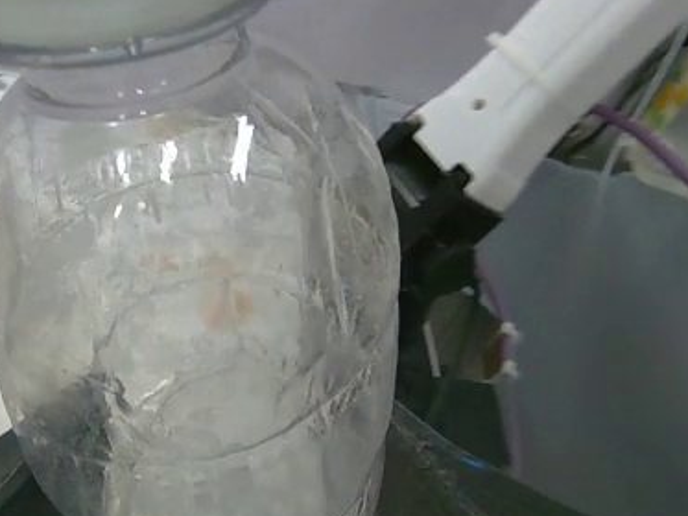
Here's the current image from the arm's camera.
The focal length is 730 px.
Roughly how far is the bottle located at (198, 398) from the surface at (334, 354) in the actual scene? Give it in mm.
~18 mm
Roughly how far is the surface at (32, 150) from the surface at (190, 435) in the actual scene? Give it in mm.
~34 mm
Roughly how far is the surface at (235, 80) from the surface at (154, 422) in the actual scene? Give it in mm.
~37 mm
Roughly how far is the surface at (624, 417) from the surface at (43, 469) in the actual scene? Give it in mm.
~530 mm
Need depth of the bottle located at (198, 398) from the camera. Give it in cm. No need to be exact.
~7 cm
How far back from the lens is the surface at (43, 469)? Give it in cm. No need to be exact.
~8 cm
